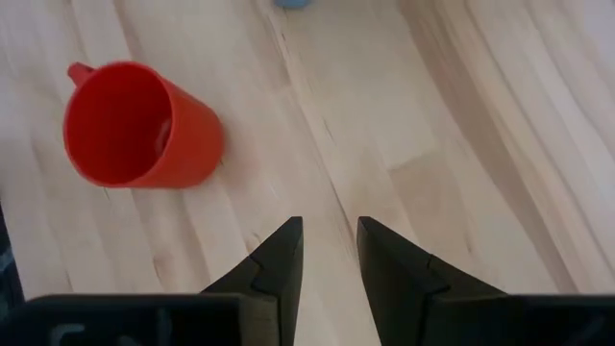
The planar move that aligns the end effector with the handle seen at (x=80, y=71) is 17.7cm to the left and 4.7cm up.
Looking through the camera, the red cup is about 28.0cm away.
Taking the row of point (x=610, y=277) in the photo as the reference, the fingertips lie above it.
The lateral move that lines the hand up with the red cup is 15.5cm to the left.
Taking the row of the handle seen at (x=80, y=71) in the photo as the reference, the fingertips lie below it.
